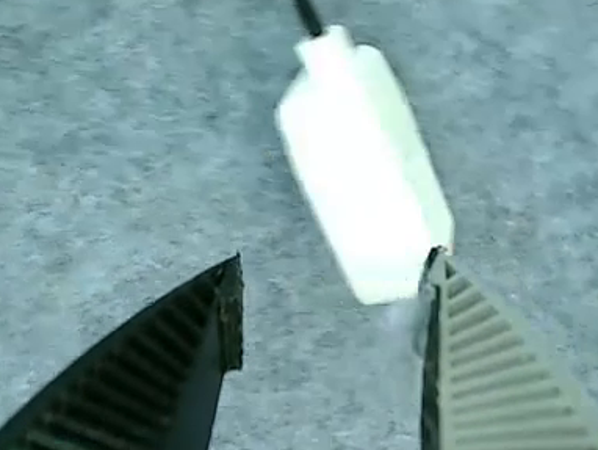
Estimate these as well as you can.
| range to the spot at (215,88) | 15.5 cm. |
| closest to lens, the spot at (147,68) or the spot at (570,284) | The spot at (147,68). |
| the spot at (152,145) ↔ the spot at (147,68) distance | 1.9 cm. |
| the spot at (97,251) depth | 17.9 cm. |
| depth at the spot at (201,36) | 14.9 cm. |
